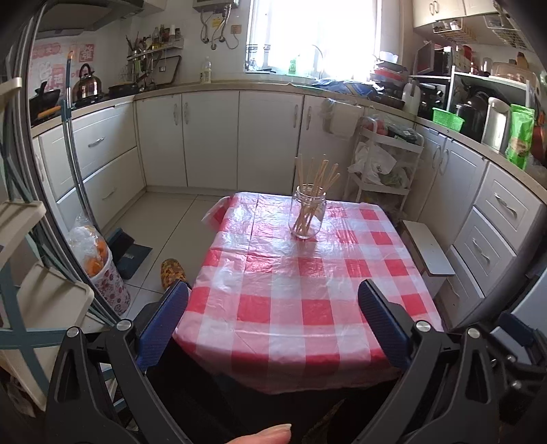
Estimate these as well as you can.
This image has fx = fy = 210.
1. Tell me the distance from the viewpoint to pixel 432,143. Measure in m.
0.869
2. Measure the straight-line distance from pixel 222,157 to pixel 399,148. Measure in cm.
107.2
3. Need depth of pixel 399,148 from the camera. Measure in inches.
38.6
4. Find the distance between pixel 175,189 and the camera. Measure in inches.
56.3
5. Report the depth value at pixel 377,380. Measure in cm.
29.9
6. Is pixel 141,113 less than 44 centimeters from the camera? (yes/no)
no
